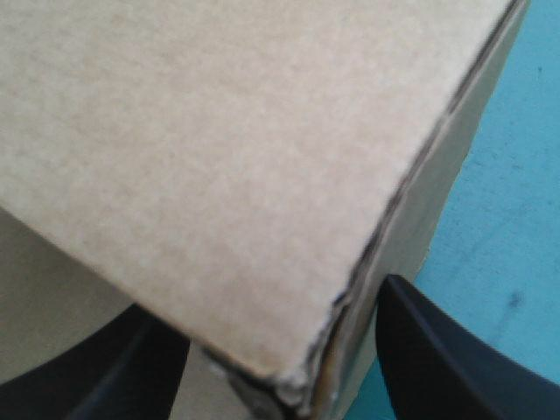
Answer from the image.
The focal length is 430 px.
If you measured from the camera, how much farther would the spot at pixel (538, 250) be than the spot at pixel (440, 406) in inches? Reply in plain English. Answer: Looks like 6.1 inches.
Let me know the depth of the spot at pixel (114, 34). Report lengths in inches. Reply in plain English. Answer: 4.1 inches, roughly.
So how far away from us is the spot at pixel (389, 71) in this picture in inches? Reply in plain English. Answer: That's 3.5 inches.
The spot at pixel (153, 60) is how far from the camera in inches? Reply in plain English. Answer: That's 3.9 inches.
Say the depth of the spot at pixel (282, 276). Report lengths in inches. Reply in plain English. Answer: About 3.0 inches.
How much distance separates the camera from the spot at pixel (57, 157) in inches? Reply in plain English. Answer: Close to 3.7 inches.
